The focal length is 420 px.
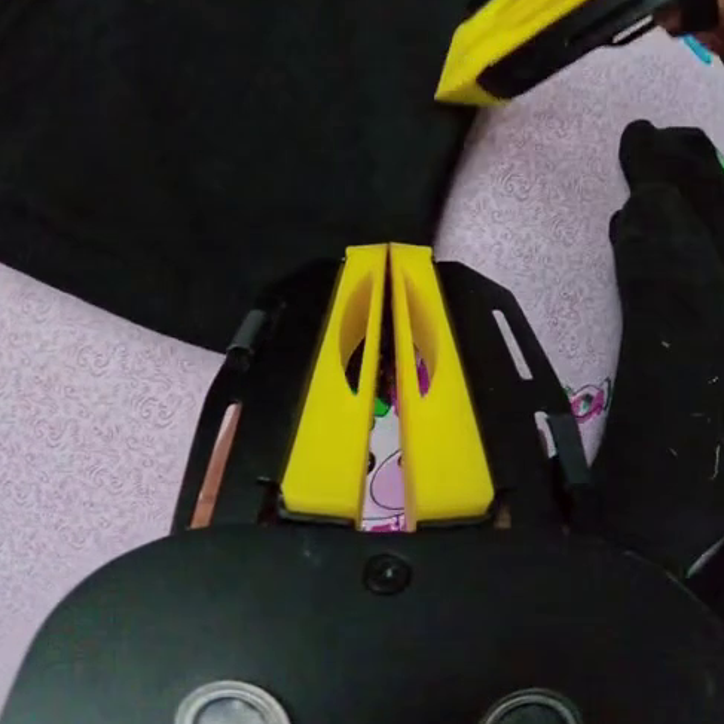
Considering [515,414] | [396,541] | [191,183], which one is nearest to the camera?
[396,541]

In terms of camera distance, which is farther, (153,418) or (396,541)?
(153,418)

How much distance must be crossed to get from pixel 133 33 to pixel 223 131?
6.7 cm

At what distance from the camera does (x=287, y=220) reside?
16.3 centimetres

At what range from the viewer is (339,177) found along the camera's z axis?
0.16 meters

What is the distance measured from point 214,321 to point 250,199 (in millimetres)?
53

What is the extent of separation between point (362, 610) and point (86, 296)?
16.8 cm

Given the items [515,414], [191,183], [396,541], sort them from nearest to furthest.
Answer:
[396,541] < [515,414] < [191,183]

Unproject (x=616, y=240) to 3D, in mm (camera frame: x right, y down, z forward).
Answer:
(139, -60, 196)

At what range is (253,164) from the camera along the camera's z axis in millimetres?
155

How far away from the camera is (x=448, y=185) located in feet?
0.60

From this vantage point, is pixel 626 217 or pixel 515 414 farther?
pixel 626 217

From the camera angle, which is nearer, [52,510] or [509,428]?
[509,428]

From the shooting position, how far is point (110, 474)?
0.18 metres

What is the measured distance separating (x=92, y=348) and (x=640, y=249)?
0.853ft

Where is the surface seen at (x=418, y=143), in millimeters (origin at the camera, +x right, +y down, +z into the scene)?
(25, -94, 163)

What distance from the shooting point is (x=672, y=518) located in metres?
0.18

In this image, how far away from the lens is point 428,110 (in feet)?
0.52

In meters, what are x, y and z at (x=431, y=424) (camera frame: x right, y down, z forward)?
(0.013, 0.012, 0.079)

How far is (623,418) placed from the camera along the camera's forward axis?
0.20 m

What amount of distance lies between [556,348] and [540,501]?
0.16 meters

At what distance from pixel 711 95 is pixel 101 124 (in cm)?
40.0

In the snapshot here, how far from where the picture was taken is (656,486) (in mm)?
179
